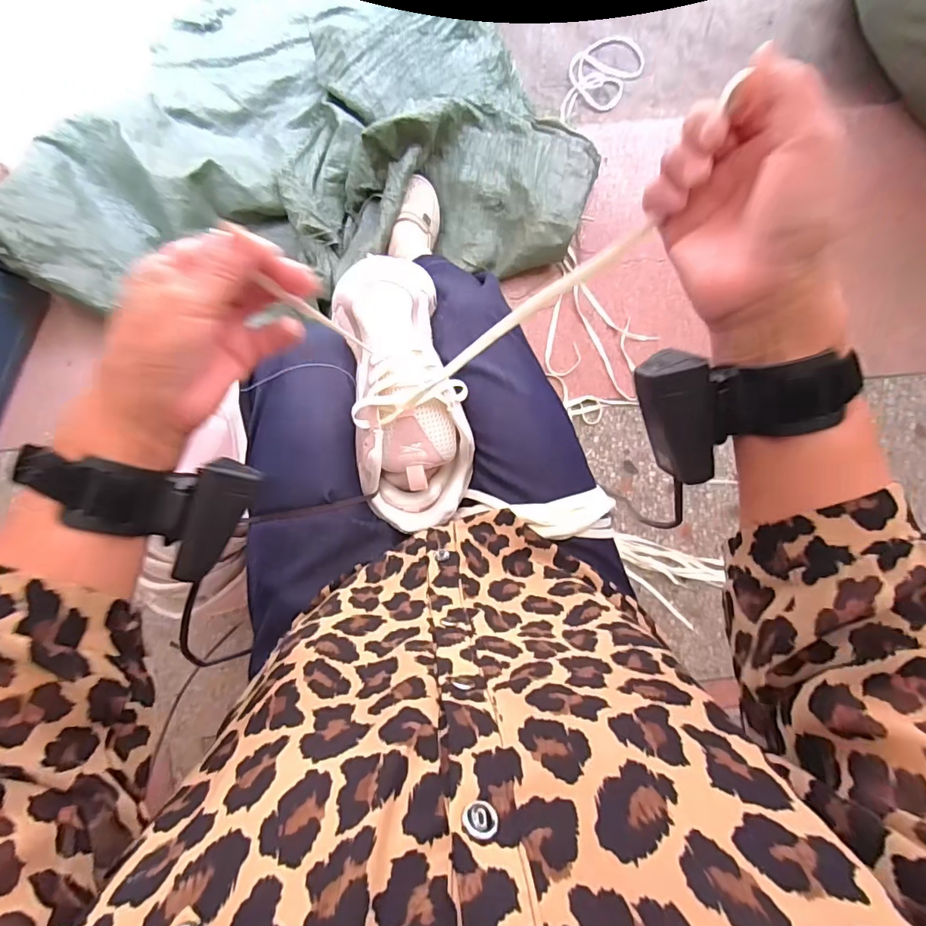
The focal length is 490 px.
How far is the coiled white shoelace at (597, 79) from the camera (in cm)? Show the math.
Edge pixels: (629, 37), (562, 122)
Real size across the line of sight ≈ 20.0 cm
Apparent size = √((629 − 562)² + (122 − 37)²) = 108 px
Depth = focal length × real size / apparent size = 490 × 20.0 / 108 = 90.7 cm
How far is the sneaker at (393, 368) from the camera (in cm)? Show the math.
Edge pixels: (380, 256), (426, 530)
Real size across the line of sight ≈ 26.4 cm
Apparent size = √((426 − 380)² + (530 − 256)²) = 278 px
Depth = focal length × real size / apparent size = 490 × 26.4 / 278 = 46.5 cm
